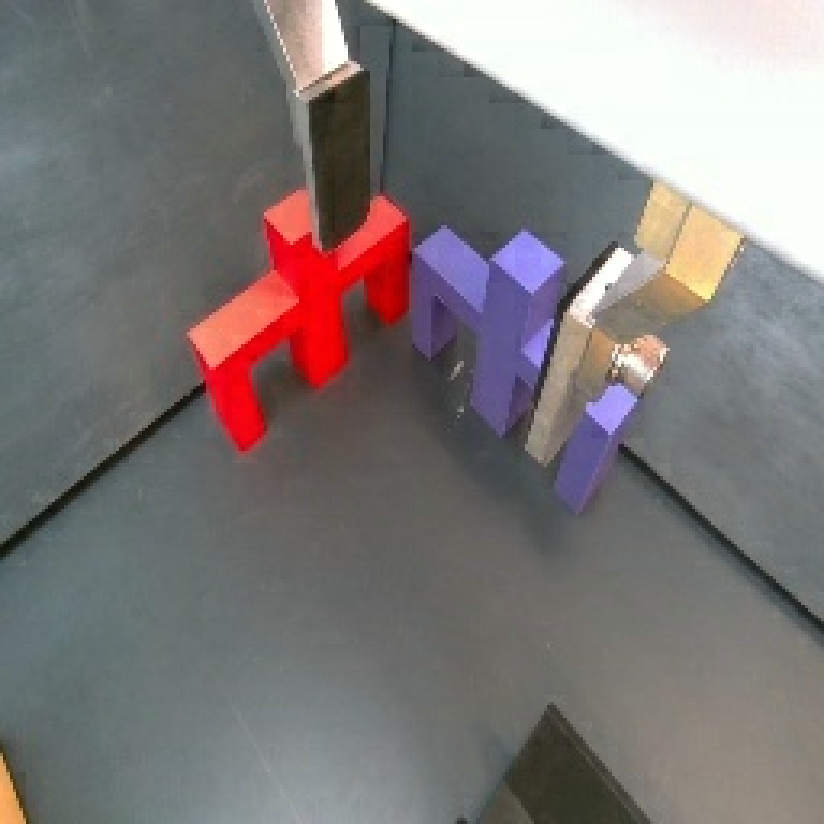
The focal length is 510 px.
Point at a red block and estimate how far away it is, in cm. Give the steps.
Pixel: (300, 300)
Opposite edges: (203, 377), (395, 211)
Size in the image = √((395 - 203)² + (377 - 211)²) = 254 px
Real size ≈ 15.7 cm
Distance = focal length · real size / size in the image = 510 · 15.7 / 254 = 31.5 cm
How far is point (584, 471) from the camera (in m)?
0.30
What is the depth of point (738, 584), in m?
0.31
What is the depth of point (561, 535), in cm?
32.1
